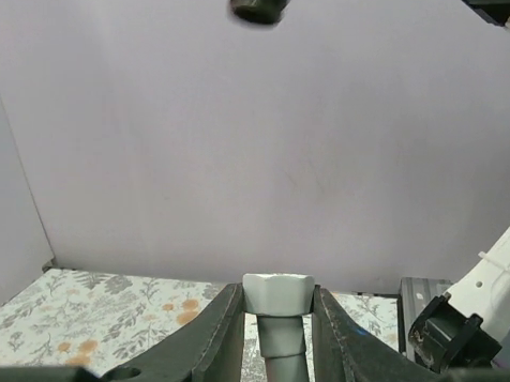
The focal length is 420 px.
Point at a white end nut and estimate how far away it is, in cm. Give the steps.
Pixel: (272, 294)
Edge pixels: (279, 274), (279, 316)
Apparent size = 316 - 274 = 42 px
Actual size: about 1.4 cm
Distance = focal length * actual size / apparent size = 420 * 1.4 / 42 = 14.0 cm
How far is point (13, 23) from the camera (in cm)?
68.7
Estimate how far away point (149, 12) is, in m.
0.639
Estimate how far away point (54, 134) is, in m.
0.774
